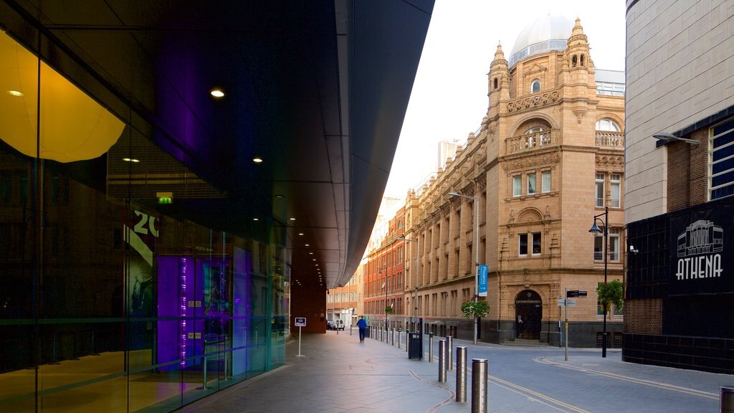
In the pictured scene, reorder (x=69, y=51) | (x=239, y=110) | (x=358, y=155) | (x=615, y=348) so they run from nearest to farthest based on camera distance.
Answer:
(x=69, y=51) → (x=239, y=110) → (x=358, y=155) → (x=615, y=348)

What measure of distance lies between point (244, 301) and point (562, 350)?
1036 inches

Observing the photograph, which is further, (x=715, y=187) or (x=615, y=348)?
(x=615, y=348)

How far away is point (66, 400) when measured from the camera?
6.96m

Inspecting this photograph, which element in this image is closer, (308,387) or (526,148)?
(308,387)

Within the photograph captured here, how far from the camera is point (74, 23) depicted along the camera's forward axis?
647cm

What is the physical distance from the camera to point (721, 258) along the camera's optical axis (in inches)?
764

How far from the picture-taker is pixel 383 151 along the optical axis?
495 inches

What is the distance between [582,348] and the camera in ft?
136

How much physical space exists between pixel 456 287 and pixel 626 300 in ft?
109

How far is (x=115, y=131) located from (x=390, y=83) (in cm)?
371

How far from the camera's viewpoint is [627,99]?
84.5ft

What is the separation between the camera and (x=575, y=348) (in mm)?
39875

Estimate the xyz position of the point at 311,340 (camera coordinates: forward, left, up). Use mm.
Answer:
(44250, 3837, -9233)

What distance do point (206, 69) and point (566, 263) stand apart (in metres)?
38.1

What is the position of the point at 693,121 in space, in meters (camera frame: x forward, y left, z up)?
(21.09, -10.75, 2.80)

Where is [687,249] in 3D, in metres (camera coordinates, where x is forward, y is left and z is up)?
(21.20, -10.62, -1.44)

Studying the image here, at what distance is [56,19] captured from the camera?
637cm

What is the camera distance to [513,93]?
163 ft

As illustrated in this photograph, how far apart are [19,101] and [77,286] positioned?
2.21m

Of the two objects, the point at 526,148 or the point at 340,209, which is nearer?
the point at 340,209

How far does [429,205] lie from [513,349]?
39.3m

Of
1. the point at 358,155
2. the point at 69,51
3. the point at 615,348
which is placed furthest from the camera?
the point at 615,348
